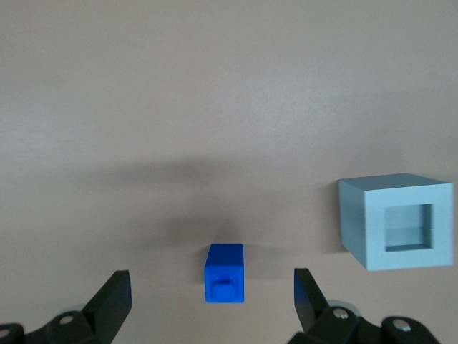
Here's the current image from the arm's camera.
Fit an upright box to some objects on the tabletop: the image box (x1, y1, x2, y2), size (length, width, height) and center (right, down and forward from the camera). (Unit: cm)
1. blue block: [338, 173, 453, 271]; [9.5, 9.3, 7.9]; [18.7, 5.2, 32.3] cm
2. blue block: [205, 244, 245, 303]; [4.5, 4.4, 7.3]; [-0.4, 12.0, 34.1] cm

